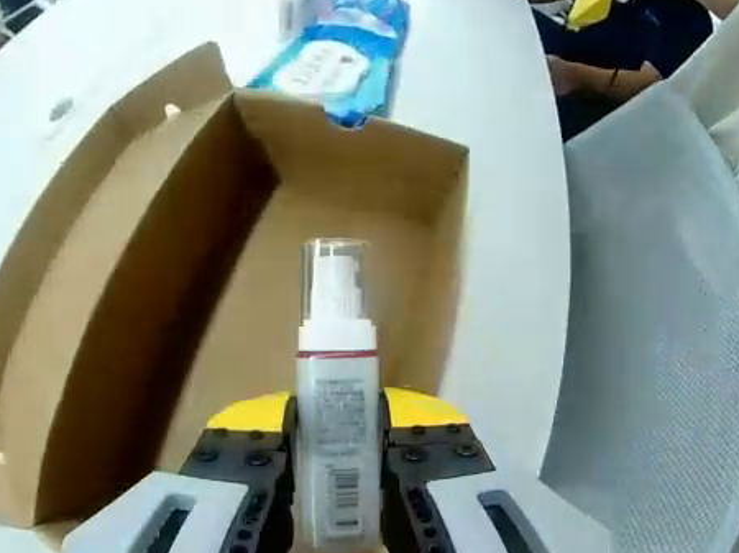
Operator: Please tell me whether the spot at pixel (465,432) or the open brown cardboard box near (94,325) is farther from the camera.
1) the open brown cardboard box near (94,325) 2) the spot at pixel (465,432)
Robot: 1
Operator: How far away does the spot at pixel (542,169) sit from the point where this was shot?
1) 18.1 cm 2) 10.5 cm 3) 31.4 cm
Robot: 3
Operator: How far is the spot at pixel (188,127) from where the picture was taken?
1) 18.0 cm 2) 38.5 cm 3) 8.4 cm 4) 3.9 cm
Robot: 1
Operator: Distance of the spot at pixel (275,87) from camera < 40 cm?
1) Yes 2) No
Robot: 1
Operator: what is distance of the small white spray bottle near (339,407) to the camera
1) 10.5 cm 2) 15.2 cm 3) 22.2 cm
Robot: 1
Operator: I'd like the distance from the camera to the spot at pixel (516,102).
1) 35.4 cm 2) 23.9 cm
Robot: 1
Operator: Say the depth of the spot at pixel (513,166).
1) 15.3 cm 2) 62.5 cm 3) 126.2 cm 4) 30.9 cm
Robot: 4
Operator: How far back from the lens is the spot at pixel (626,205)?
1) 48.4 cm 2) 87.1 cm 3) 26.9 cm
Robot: 3
